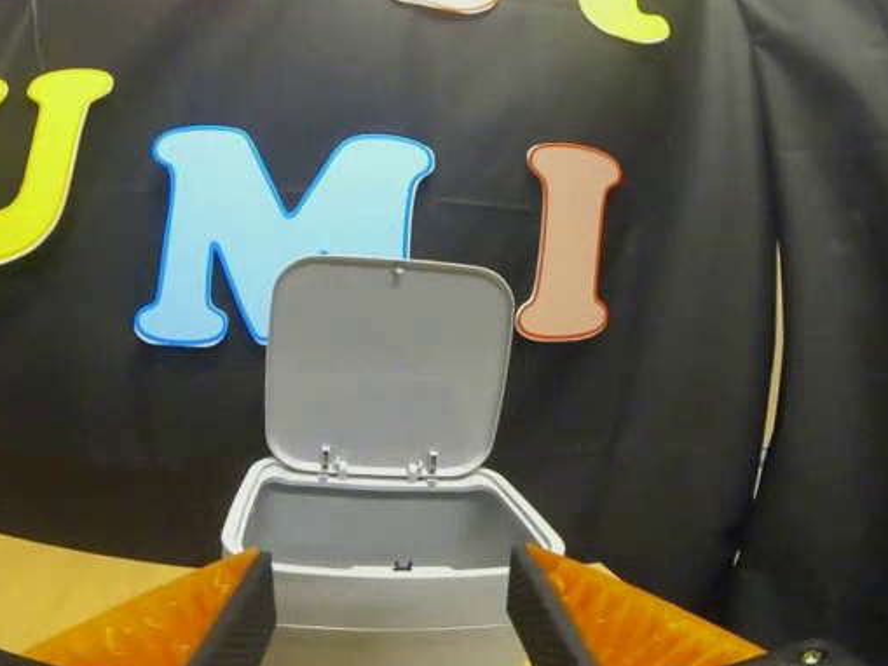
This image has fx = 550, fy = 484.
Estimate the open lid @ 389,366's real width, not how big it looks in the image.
roughly 18.7 centimeters
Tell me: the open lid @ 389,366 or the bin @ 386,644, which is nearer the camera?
the bin
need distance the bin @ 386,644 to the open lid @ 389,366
roughly 23.1 centimeters
